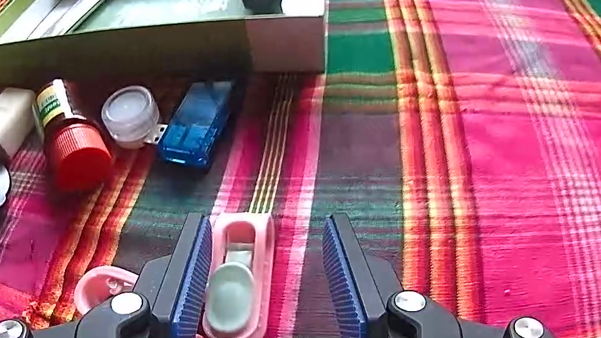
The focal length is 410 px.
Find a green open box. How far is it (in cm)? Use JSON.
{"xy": [161, 51], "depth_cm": 21.1}
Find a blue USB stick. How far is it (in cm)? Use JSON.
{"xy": [196, 123], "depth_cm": 17.8}
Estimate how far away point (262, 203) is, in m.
0.16
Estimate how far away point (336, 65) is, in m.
0.21
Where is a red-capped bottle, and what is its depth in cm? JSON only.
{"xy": [72, 136], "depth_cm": 16.5}
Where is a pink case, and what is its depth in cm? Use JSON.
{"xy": [239, 280], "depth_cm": 11.8}
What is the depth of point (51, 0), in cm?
31.7
